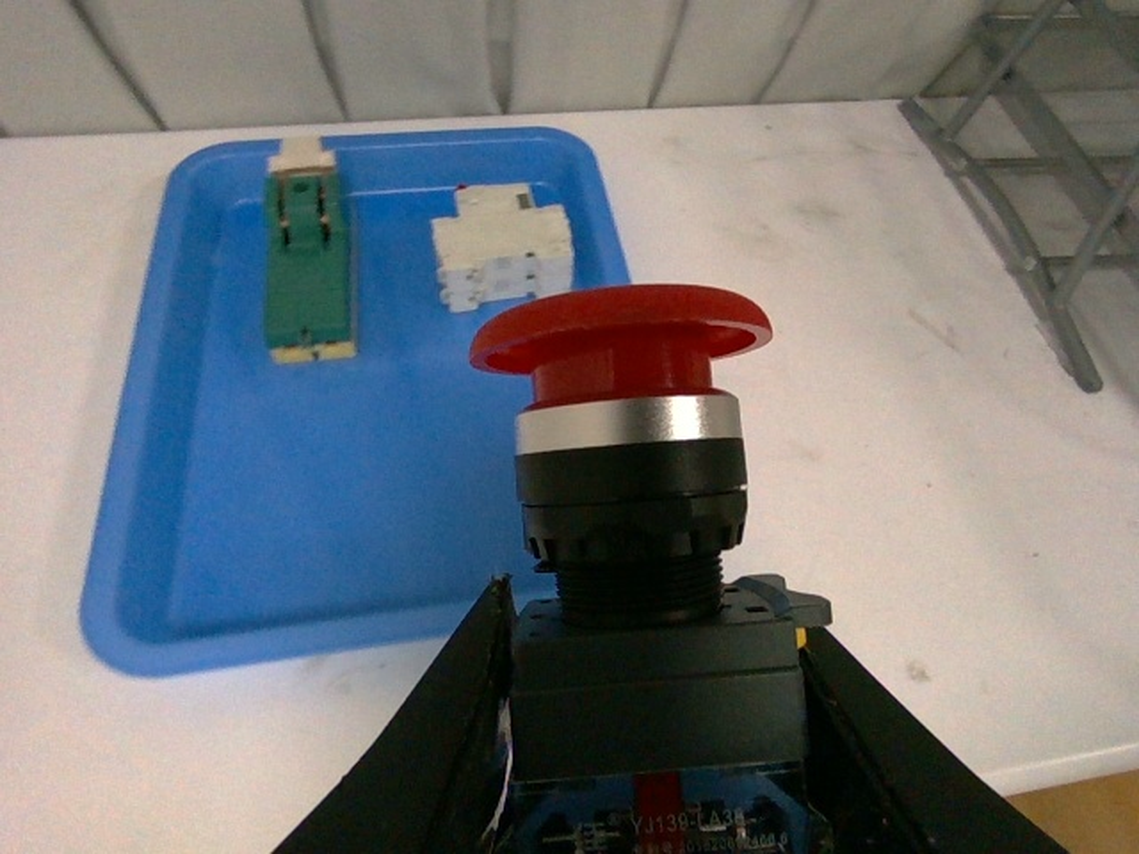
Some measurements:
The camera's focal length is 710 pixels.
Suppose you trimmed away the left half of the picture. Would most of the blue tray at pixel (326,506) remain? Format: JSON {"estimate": "no"}
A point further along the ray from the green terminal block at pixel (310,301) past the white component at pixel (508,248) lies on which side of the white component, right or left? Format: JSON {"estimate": "right"}
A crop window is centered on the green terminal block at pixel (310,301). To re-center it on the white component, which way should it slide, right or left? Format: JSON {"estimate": "right"}
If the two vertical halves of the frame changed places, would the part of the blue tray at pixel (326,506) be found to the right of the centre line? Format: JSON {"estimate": "yes"}
